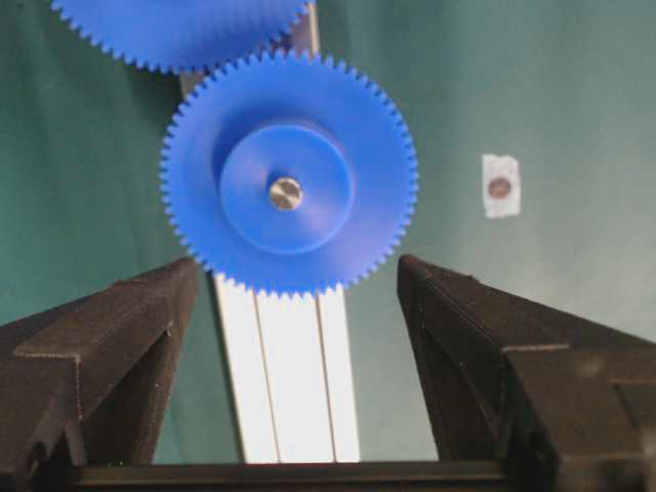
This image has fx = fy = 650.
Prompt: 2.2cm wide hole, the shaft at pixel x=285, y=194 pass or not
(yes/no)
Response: yes

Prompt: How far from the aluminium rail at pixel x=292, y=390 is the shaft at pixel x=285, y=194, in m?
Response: approx. 0.183m

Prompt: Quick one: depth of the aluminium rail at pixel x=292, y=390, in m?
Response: approx. 0.366m

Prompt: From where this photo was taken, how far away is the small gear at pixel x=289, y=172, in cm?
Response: approx. 21.2cm

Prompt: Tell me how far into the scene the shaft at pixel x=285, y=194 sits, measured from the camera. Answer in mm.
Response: approx. 211mm

